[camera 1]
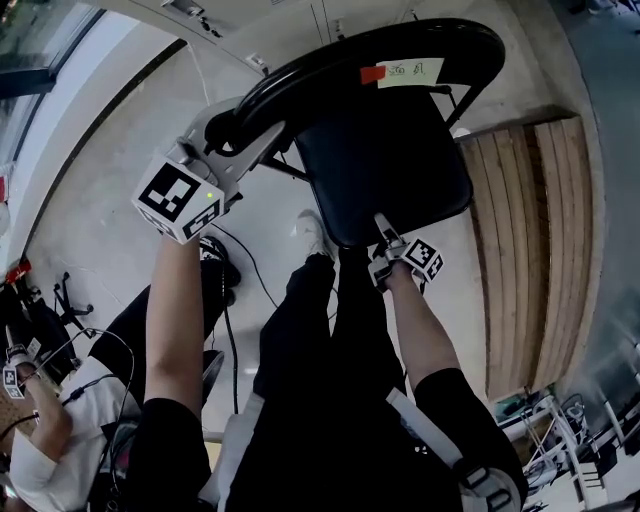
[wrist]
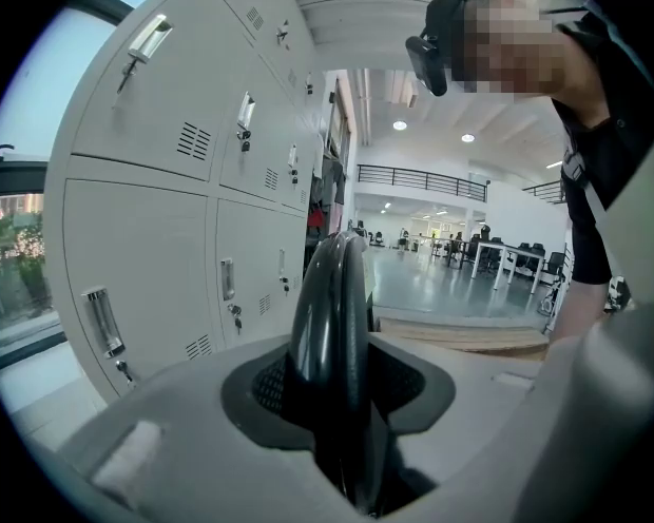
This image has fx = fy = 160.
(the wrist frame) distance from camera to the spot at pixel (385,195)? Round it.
Approx. 20 ft.
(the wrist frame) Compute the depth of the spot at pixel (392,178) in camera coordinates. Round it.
Approx. 20 ft.
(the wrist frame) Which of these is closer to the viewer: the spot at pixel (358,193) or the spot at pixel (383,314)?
The spot at pixel (383,314).
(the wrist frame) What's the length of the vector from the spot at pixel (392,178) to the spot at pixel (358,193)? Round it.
Approx. 5 ft.
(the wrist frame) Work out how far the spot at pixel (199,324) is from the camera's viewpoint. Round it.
Approx. 1 ft.
